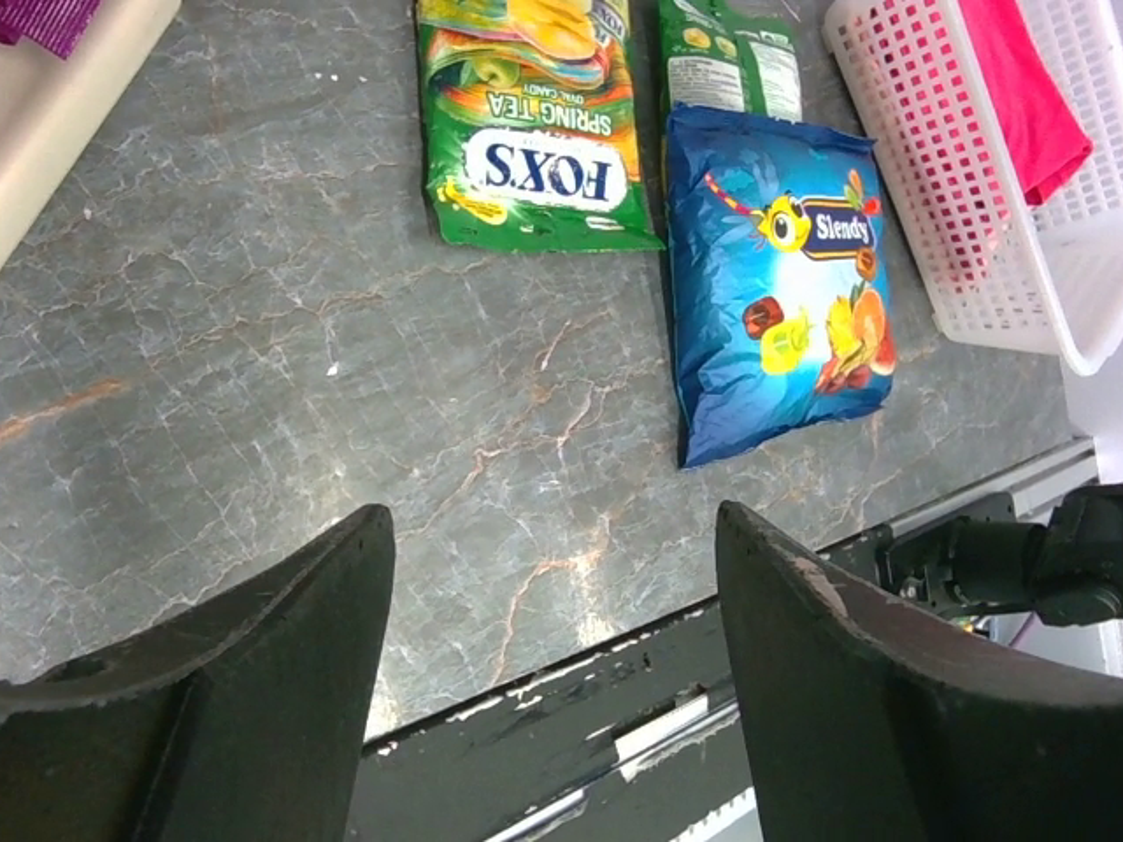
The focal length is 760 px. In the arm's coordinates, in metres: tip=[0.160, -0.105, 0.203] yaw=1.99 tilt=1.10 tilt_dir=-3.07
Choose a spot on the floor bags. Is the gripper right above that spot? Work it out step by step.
Floor bags: pixel (779, 264)
Spot straight below the gripper: (287, 511)
Gap right in the picture: about 0.256 m
Gap up in the picture: about 0.138 m
Picture right, in the arm's axes = (cos(yaw), sin(yaw)) = (cos(1.99), sin(1.99)) = (-0.407, 0.913)
Picture up, in the arm's axes = (-sin(yaw), cos(yaw)) = (-0.913, -0.407)
Move = gap right * picture right + gap up * picture up = 0.256 * (-0.407, 0.913) + 0.138 * (-0.913, -0.407) = (-0.230, 0.178) m
Goal = tip + move = (0.160, -0.105) + (-0.230, 0.178) = (-0.070, 0.073) m
Length of the move = sqrt((-0.230)^2 + 0.178^2) = 0.291 m
Lined up (within 0.02 m)? 0.291 >= 0.02, so no
